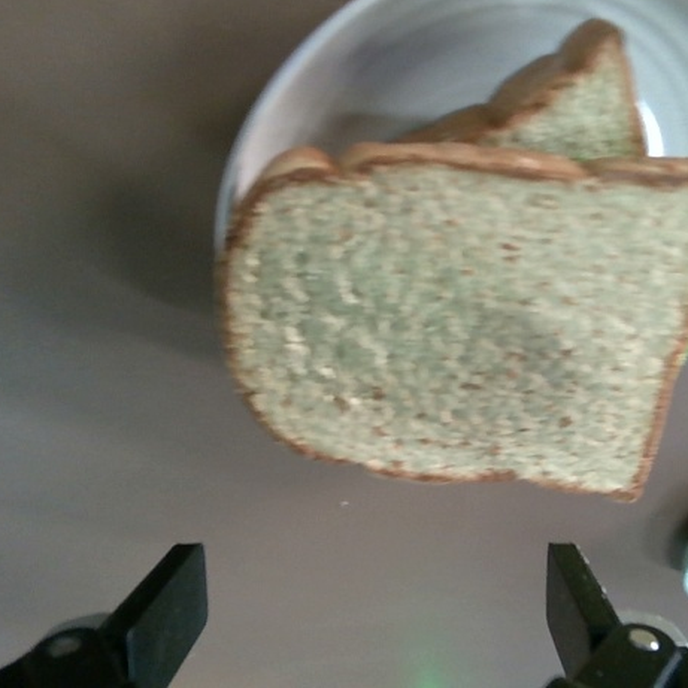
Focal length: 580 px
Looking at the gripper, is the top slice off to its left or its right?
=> right
